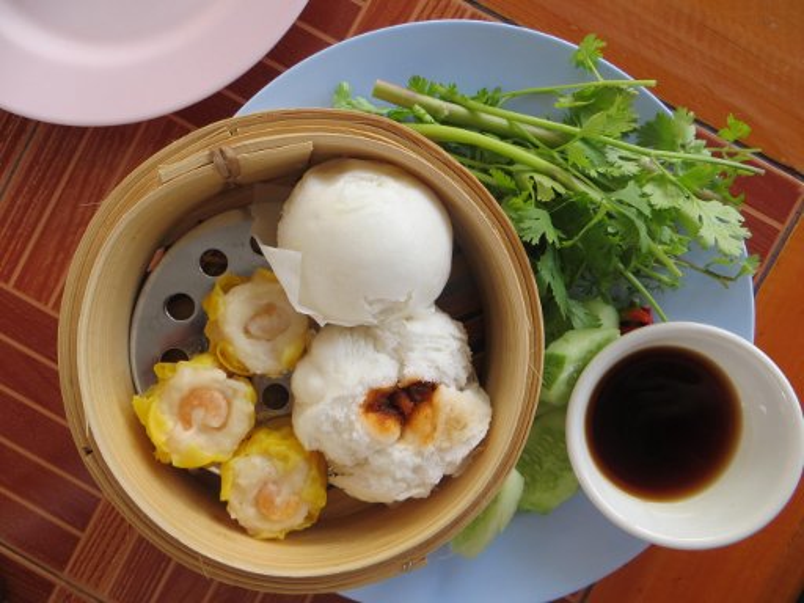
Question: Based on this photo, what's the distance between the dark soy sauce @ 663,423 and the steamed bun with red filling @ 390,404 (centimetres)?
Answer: My estimate is 13.4cm.

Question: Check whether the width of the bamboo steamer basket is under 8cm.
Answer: No

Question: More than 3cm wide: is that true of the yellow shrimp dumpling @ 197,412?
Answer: Yes

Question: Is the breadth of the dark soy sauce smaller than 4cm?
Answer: No

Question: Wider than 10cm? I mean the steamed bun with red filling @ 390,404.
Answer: No

